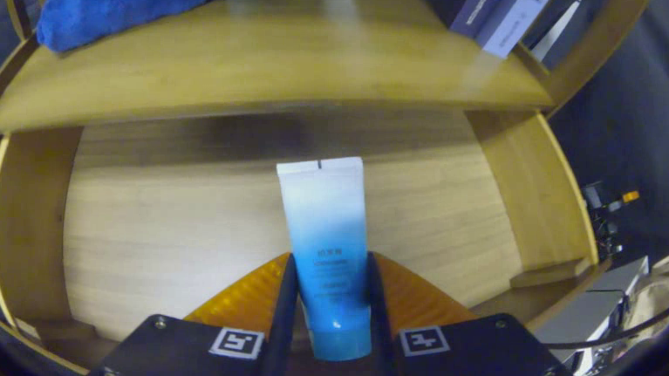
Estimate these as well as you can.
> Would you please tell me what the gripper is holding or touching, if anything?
The gripper is holding a white and blue squeeze tube.
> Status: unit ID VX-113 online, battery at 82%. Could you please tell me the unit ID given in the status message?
The unit ID is VX-113.
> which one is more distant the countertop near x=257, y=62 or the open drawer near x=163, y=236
The open drawer.
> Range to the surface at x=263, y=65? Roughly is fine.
Roughly 17 centimetres.
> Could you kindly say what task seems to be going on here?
The gripper seems to be putting an item into a wooden drawer or taking it out.
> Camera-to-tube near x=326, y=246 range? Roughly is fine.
Roughly 13 centimetres.
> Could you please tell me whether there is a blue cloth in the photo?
Yes, there is.
